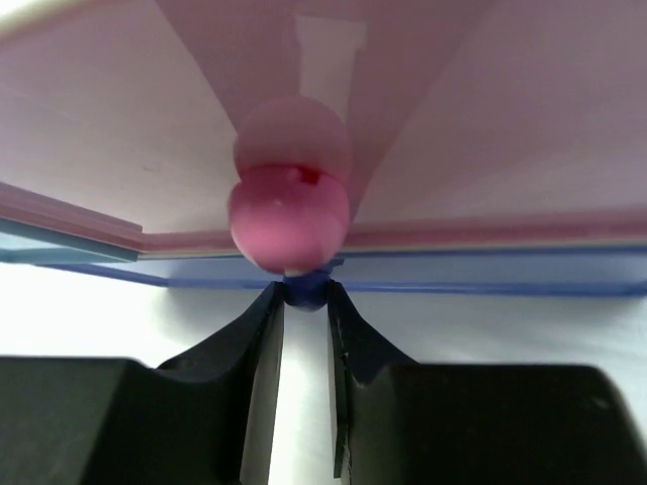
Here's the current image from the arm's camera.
[INFO] the blue knob seen at column 303, row 291 range from camera: 0.14 m.
[INFO] the spot at column 266, row 200 depth estimate: 0.08 m.
[INFO] the spot at column 576, row 391 depth (from camera): 0.03 m.
[INFO] closer to viewer the spot at column 469, row 454 vs the spot at column 308, row 295: The spot at column 469, row 454.
[INFO] the spot at column 41, row 346 / the blue knob seen at column 303, row 291 distance: 0.23 m.
[INFO] closer to viewer the spot at column 41, row 346 vs the spot at column 208, row 322: The spot at column 208, row 322.
[INFO] the spot at column 414, row 390 z-depth: 0.03 m.
